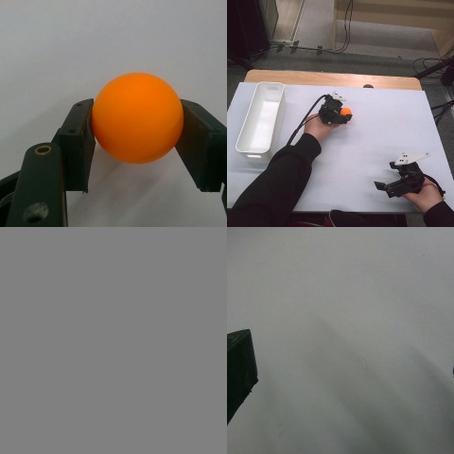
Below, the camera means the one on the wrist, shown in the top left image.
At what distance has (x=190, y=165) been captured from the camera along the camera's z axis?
0.08 metres

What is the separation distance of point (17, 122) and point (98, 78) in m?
0.06

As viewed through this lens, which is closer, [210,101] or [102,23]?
[210,101]

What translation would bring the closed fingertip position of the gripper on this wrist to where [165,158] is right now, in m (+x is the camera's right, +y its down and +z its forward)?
(0.023, 0.026, 0.018)

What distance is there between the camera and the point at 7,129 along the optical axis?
129 millimetres

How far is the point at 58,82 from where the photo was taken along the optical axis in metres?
0.15

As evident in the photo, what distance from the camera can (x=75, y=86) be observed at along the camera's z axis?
0.487 feet

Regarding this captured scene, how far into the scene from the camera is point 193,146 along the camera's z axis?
0.265ft

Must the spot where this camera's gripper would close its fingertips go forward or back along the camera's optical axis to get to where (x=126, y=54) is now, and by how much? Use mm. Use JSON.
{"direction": "forward", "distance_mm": 56}

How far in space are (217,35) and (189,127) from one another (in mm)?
145

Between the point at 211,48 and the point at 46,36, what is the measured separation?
142mm

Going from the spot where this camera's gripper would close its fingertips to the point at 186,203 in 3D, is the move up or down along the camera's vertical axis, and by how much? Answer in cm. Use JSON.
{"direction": "down", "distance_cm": 5.0}

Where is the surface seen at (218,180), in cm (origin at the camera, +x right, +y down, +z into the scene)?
(3.8, 2.5, 7.5)

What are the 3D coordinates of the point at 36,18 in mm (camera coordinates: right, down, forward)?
(-67, -83, 178)

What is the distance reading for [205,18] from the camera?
0.20 metres

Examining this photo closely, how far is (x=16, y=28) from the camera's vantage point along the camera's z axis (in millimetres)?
170

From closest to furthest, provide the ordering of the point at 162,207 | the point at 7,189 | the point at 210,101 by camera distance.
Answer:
the point at 7,189, the point at 162,207, the point at 210,101

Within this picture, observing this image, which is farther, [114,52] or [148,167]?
[114,52]

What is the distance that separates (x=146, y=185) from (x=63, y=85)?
88 mm

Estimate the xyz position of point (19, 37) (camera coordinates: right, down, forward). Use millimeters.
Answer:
(-76, -62, 165)

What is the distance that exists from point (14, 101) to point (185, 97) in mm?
122

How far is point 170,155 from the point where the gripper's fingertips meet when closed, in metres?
0.04

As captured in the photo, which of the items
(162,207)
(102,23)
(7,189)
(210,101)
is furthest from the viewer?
(102,23)

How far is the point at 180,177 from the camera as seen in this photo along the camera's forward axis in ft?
0.41

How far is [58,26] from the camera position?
0.575 feet

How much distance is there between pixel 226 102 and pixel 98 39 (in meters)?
0.11

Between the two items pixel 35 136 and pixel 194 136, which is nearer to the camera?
pixel 194 136
